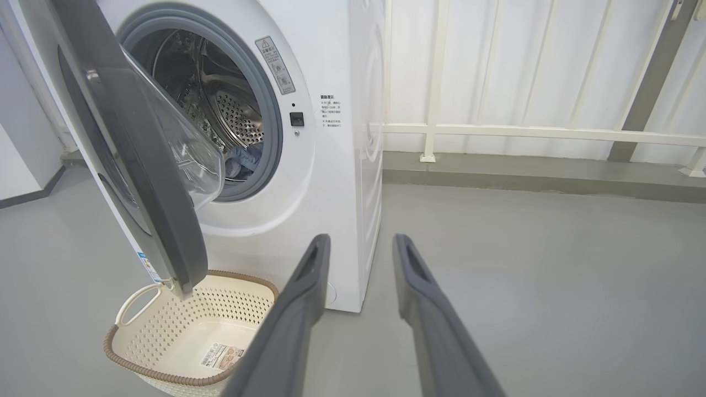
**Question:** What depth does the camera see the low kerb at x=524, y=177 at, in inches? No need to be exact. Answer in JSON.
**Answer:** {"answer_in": 42}

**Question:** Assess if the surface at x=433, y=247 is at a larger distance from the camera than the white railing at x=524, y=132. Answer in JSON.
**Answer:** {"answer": false}

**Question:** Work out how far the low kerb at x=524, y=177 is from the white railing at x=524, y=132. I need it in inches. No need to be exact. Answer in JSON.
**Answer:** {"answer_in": 7}

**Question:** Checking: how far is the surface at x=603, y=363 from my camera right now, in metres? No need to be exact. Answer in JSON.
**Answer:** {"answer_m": 0.48}

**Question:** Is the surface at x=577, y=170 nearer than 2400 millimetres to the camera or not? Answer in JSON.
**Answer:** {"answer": true}

